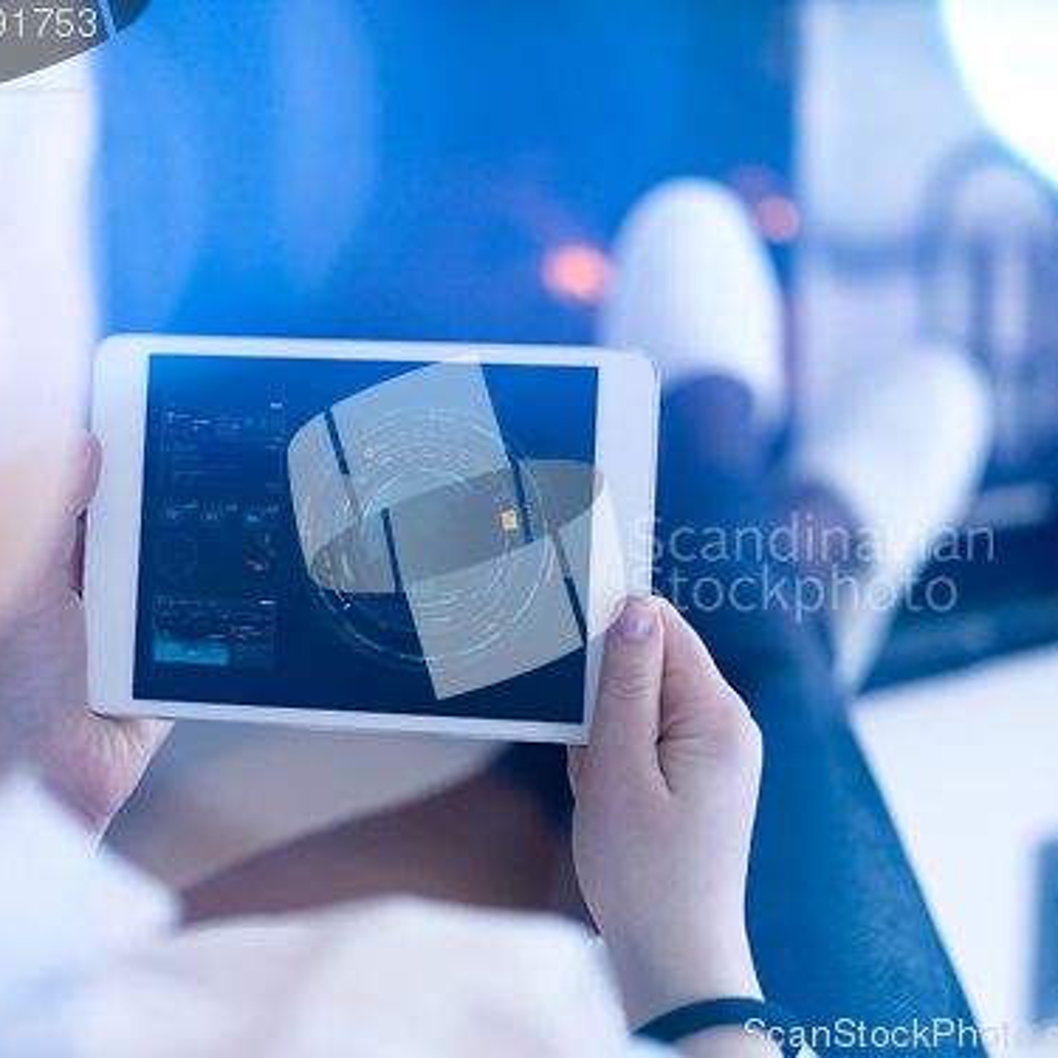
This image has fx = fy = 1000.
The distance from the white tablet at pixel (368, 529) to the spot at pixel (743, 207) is 10.6 inches.
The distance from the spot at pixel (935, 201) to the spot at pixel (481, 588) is 12.6 inches.
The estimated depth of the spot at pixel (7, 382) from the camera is 16.9 inches.
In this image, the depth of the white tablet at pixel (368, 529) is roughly 13.9 inches.
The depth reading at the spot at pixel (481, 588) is 13.8 inches.
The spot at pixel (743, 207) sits 20.0 inches from the camera.
